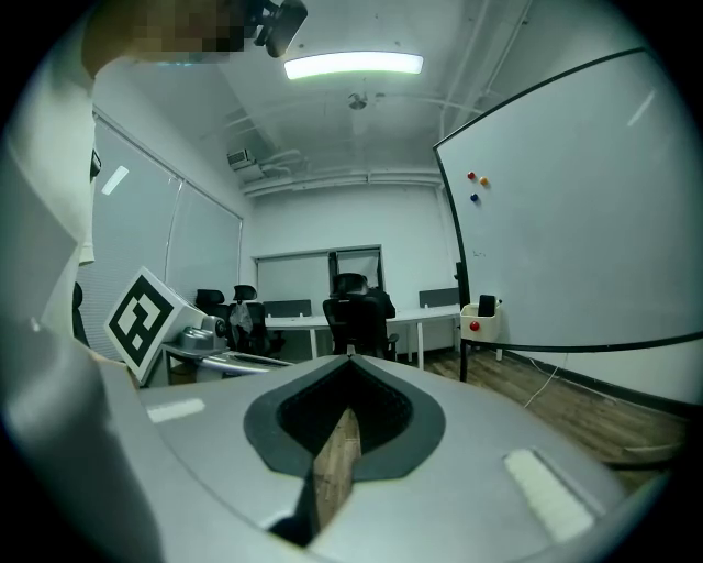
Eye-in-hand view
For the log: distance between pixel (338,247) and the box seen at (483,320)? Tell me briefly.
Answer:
Pixel (338,247) and the box seen at (483,320) sit about 2.29 meters from each other.
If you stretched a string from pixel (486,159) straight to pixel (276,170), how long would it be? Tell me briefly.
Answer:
In the real scene, pixel (486,159) and pixel (276,170) are separated by 2.78 meters, point to point.
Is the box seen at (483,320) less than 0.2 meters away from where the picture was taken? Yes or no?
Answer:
No
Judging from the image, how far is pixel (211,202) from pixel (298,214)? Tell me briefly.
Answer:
Straight-line distance, pixel (211,202) to pixel (298,214): 1.31 meters.
